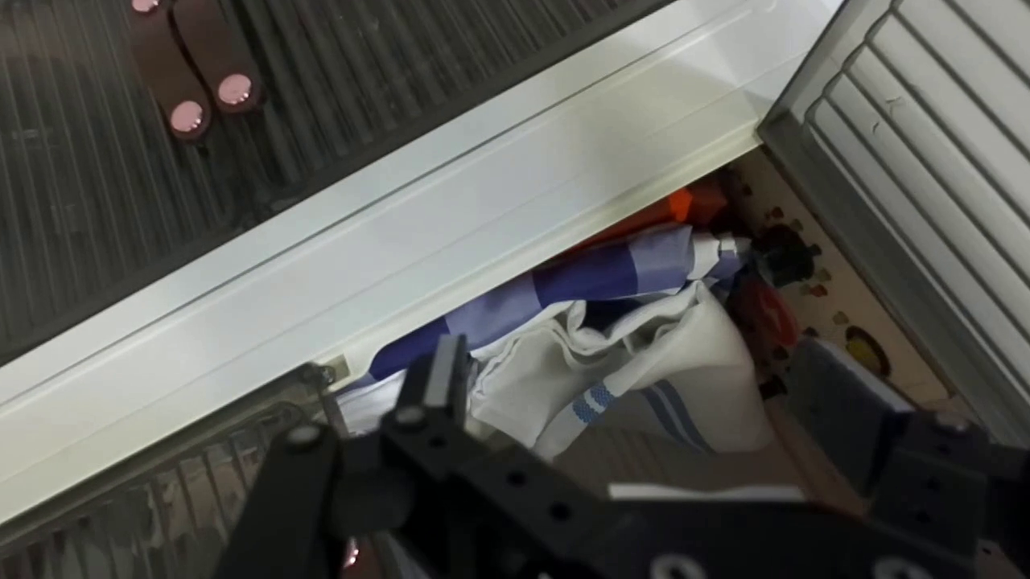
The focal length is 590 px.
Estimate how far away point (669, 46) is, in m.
0.22
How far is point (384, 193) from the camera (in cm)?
22.9
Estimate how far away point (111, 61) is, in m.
0.28
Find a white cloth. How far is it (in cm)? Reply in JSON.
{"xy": [563, 371], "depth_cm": 34.7}
